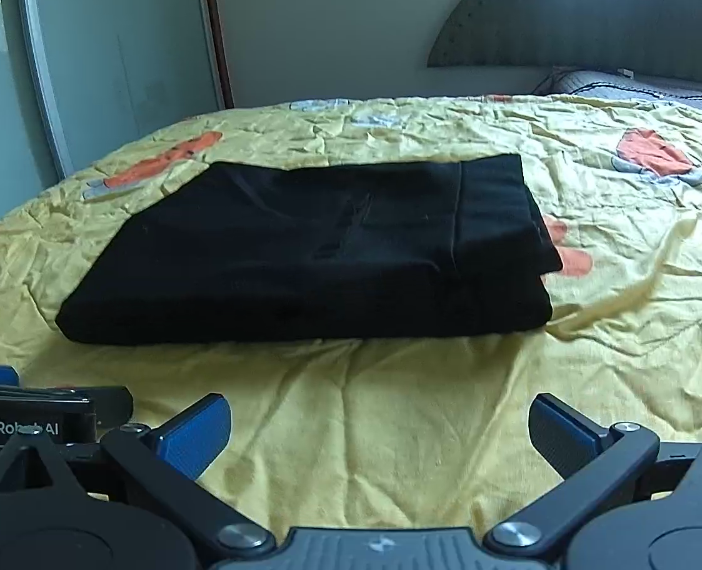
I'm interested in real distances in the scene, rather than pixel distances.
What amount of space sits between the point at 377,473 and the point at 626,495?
0.104m

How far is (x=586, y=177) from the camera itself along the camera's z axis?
1.201ft

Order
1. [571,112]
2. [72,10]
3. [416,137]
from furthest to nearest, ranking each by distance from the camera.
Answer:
[72,10] → [571,112] → [416,137]

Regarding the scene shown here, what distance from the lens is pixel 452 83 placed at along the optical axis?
1.387 metres

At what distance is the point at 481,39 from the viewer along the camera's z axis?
126.8 centimetres

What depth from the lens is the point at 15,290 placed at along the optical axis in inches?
12.69

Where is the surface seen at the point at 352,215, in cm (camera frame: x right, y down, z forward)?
(0.1, -4.3, 28.9)

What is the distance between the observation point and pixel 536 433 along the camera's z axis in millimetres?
122

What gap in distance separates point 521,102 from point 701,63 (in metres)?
1.000

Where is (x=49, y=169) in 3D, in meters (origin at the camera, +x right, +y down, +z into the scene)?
(-0.738, -0.280, 0.944)

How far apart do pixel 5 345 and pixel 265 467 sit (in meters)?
0.226

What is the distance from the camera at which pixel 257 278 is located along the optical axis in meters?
0.227

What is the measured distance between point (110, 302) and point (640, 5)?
1545 millimetres

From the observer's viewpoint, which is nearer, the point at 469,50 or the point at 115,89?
the point at 115,89

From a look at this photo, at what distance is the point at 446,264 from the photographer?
212 mm

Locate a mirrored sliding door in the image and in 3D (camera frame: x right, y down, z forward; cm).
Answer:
[93,27], at (-69.1, -67.5, 96.0)

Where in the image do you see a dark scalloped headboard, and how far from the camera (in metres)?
(699, 8), 0.953 metres

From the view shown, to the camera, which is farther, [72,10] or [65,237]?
[72,10]

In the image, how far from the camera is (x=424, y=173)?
0.304 metres
